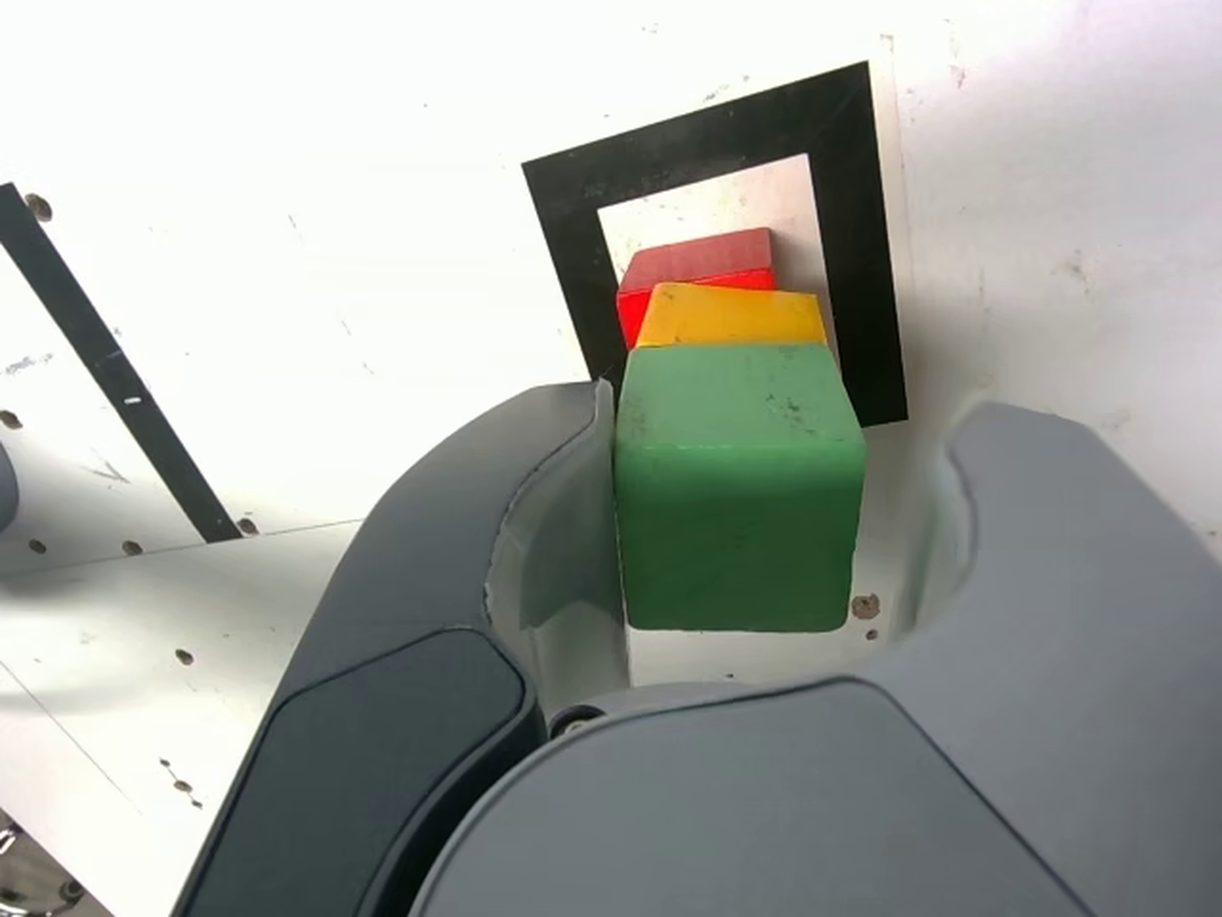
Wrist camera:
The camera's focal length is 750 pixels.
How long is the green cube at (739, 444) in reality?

~5 cm.

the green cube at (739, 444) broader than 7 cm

No.

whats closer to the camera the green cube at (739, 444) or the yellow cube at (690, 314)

The green cube.

